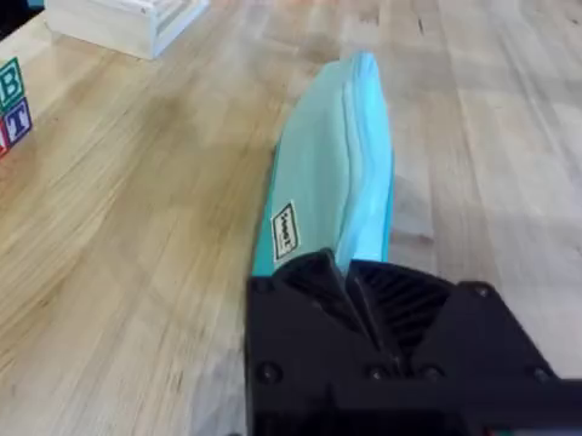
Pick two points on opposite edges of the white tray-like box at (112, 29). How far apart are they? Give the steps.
Physical size ≈ 13.0 cm
Edge pixels: (52, 29), (183, 29)
Apparent size = 183 - 52 = 131 px
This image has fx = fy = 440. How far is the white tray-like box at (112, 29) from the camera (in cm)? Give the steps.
Depth = focal length · physical size / apparent size = 440 · 13.0 / 131 = 43.7 cm
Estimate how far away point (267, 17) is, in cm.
53.8
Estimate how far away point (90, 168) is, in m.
0.321
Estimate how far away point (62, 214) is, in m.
0.289
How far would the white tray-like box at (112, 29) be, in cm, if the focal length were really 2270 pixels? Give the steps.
Depth = focal length · physical size / apparent size = 2270 · 13.0 / 131 = 225.3 cm
